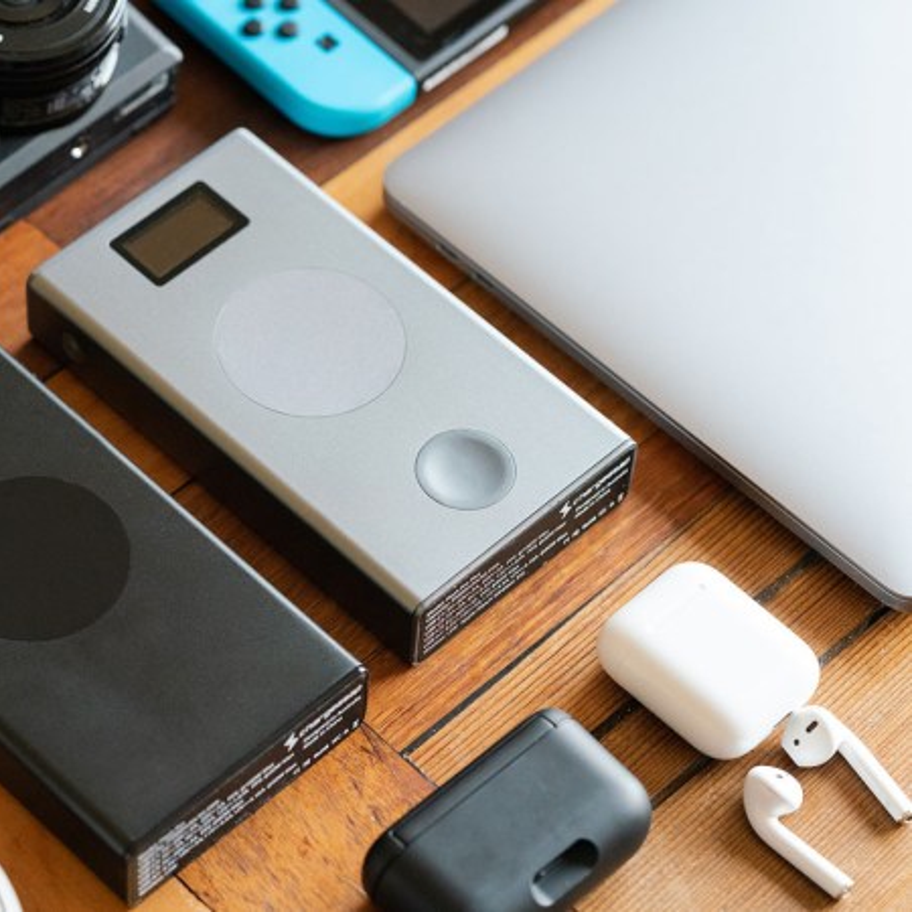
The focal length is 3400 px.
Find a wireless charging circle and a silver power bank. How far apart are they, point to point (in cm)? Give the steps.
Wireless charging circle: at (31, 558), depth: about 85.1 cm
Silver power bank: at (339, 386), depth: about 87.9 cm
Difference in the image plane: about 8.9 cm
Depth difference = 87.9 - 85.1 = 2.8 cm
Total distance = sqrt(difference in the image plane^2 + depth difference^2) = sqrt(8.9^2 + 2.8^2) = 9.3 cm
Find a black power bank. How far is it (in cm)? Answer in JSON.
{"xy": [57, 609], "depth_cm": 84.1}
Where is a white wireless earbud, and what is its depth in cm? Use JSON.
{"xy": [779, 838], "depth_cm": 83.9}
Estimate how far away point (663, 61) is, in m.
0.934
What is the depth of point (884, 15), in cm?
93.7
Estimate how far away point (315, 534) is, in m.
0.860
